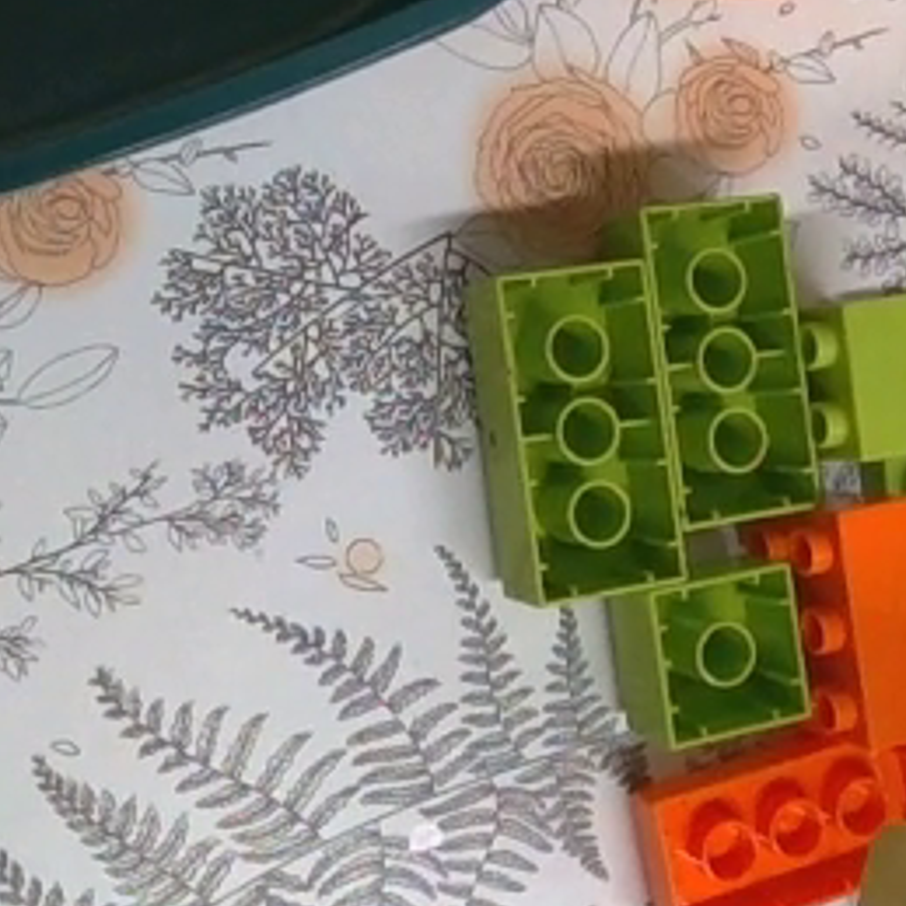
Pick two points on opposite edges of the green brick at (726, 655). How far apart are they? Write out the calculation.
Real span ≈ 3.7 cm
Opposite edges: (616, 672), (799, 644)
Span in pixels = √((799 - 616)² + (672 - 644)²) = 185 px
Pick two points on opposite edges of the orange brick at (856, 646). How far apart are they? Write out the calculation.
Real span ≈ 4.6 cm
Opposite edges: (834, 512), (873, 747)
Span in pixels = √((873 - 834)² + (747 - 512)²) = 238 px
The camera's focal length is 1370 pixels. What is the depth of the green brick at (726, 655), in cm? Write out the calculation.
Distance = focal length · real span / span in pixels = 1370 · 3.7 / 185 = 27.4 cm
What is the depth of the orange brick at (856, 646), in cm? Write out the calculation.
Distance = focal length · real span / span in pixels = 1370 · 4.6 / 238 = 26.5 cm
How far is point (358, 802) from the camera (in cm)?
27.1
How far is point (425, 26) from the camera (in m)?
0.210
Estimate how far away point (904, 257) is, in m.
0.305
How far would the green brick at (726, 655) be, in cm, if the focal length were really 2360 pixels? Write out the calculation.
Distance = focal length · real span / span in pixels = 2360 · 3.7 / 185 = 47.2 cm
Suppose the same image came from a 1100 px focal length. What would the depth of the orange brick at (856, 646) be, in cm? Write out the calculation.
Distance = focal length · real span / span in pixels = 1100 · 4.6 / 238 = 21.3 cm
